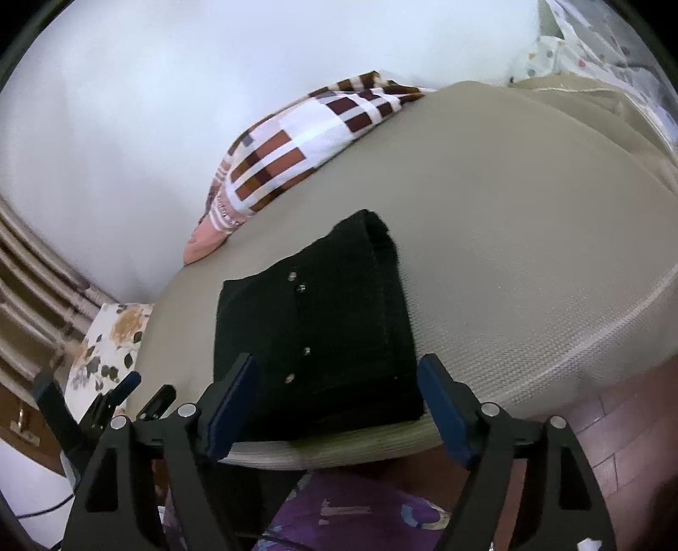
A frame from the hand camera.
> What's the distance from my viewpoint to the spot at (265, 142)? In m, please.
0.509
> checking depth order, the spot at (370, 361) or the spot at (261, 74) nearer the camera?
spot at (370, 361)
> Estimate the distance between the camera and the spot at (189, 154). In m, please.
0.610
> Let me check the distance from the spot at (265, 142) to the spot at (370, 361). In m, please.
0.541
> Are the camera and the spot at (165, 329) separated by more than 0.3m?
yes
